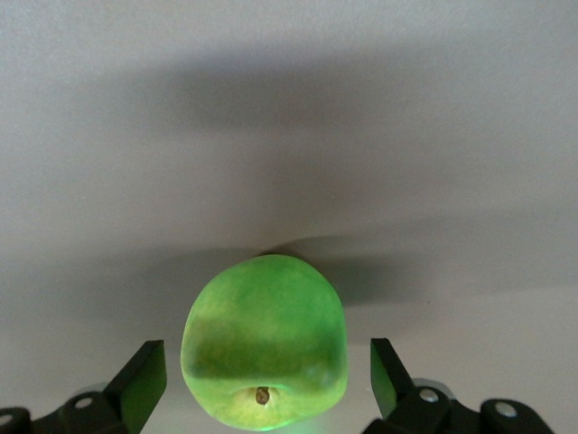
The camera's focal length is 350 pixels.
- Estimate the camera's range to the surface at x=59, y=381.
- Roughly 287 mm
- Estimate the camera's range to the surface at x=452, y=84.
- Roughly 139 mm
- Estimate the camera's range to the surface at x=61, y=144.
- Roughly 172 mm
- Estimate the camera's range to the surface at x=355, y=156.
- Roughly 160 mm
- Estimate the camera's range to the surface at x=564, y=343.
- Roughly 204 mm
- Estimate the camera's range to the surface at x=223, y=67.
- Roughly 146 mm
